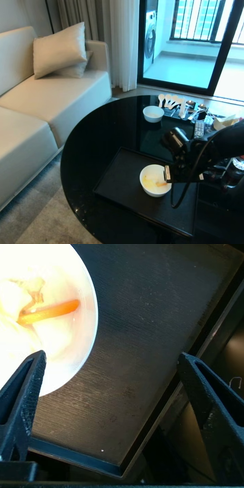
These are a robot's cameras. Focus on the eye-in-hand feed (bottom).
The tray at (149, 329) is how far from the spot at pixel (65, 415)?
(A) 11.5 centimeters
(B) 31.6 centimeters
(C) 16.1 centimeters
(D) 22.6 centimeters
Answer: A
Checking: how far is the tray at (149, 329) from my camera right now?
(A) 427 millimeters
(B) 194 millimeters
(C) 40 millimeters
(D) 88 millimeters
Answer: B
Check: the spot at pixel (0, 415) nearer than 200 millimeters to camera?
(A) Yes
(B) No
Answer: A
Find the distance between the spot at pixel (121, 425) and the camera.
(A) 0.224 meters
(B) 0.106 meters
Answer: A
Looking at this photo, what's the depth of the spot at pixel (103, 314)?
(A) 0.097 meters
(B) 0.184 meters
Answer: B
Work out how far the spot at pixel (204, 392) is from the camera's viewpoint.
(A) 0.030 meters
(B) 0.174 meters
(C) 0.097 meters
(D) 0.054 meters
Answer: C
